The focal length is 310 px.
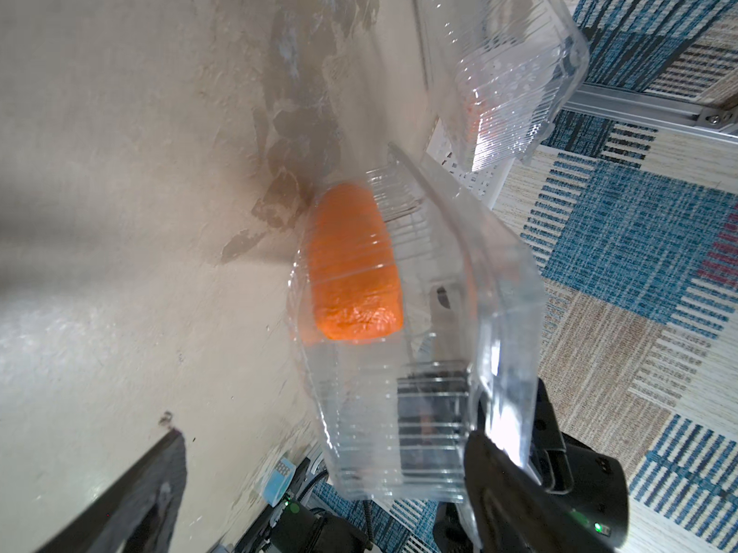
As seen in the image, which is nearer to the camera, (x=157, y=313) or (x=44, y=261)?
(x=44, y=261)

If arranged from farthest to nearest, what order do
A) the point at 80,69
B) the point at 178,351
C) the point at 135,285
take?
the point at 178,351, the point at 135,285, the point at 80,69

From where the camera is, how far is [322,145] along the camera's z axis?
7.23 inches

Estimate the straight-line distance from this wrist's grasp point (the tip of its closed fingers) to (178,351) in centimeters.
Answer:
9.2

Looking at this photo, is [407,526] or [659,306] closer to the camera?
[659,306]

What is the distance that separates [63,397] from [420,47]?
0.318 m

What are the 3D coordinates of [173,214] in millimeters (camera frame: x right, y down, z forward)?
(-74, -22, 107)

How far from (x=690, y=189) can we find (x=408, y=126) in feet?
1.729

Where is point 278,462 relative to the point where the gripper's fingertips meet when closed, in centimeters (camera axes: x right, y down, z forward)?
(-10.5, 17.6, 29.5)

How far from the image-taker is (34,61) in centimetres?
5.8

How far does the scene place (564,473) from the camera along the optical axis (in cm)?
21.9

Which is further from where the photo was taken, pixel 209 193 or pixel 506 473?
pixel 209 193

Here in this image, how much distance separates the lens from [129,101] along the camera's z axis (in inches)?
3.11

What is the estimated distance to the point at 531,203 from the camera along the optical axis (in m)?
0.629

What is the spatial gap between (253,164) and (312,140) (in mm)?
47

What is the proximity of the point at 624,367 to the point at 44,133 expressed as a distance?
30.18 inches

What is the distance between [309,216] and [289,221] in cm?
2.3

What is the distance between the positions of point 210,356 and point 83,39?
0.466ft

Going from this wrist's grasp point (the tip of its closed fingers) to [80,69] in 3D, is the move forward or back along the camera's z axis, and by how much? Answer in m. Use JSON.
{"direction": "back", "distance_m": 0.029}

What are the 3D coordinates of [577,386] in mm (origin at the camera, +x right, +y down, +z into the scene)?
(373, 187, 628)

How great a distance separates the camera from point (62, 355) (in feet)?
0.294

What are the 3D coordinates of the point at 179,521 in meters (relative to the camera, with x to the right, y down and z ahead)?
(-0.139, 0.167, 0.212)

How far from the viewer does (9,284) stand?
69 mm

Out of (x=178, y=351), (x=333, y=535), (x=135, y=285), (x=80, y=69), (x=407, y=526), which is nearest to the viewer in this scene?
(x=80, y=69)

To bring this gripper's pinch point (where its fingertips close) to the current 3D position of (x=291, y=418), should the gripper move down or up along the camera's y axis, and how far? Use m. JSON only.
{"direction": "down", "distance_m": 0.109}

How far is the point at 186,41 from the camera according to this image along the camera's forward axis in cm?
8.7

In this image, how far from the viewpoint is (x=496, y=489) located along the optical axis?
0.288 feet
